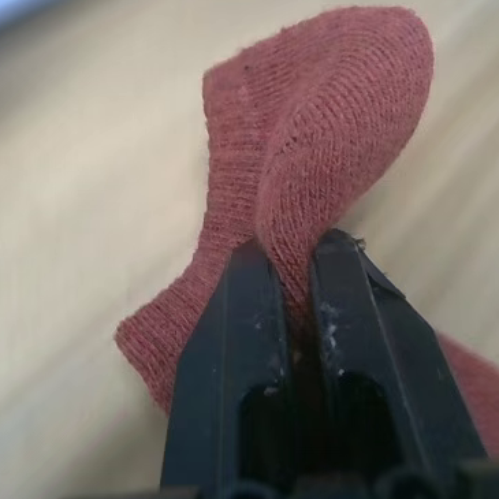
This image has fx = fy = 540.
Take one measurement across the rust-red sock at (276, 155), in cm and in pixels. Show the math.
Physical size ≈ 9.1 cm
Edges: (141, 376), (368, 7)
Size in the image = √((368 - 141)² + (376 - 7)²) = 433 px
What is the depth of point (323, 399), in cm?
7.0
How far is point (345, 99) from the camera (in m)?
0.10
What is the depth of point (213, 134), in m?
0.13
